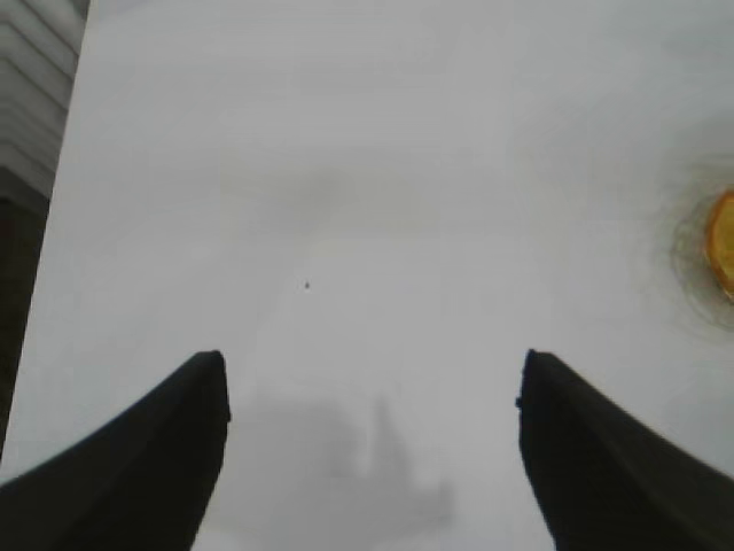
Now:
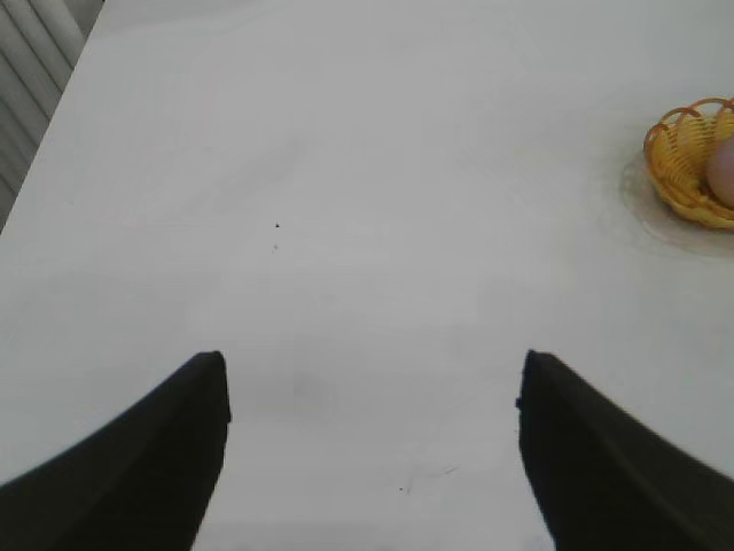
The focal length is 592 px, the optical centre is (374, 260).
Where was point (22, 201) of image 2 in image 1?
[54, 246]
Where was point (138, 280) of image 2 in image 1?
[178, 347]
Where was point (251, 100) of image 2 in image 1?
[277, 116]
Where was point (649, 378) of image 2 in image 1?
hidden
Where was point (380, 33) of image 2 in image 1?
[418, 17]
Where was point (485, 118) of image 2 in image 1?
[532, 148]
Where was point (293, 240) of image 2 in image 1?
[326, 305]
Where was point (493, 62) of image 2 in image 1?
[546, 64]
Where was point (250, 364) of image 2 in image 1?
[290, 447]
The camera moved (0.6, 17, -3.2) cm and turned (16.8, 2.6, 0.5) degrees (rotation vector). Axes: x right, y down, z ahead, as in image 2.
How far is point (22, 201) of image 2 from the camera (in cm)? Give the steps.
Same point in image 1: (54, 246)
Lens distortion: small
Corrected for the turn = (54, 246) rotated by (-16.8, -2.6, -0.5) degrees = (6, 429)
Disparity in y = 429 - 201 = 228 px
Pixels from centre = 429 - 260 = 169 px
Depth = (focal length * move down - pixels from centre * move ahead) / disparity = (592 * 17 - 169 * (-3.2)) / 228 = (10064 - (-540.8)) / 228 = 10604.8 / 228 = 46.5 cm
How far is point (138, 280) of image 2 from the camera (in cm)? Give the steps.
Same point in image 1: (178, 347)
Lens distortion: small
Corrected for the turn = (178, 347) rotated by (-16.8, -2.6, -0.5) degrees = (129, 544)
Disparity in y = 544 - 280 = 264 px
Pixels from centre = 544 - 260 = 284 px
Depth = (focal length * move down - pixels from centre * move ahead) / disparity = (592 * 17 - 284 * (-3.2)) / 264 = (10064 - (-908.8)) / 264 = 10972.8 / 264 = 41.6 cm
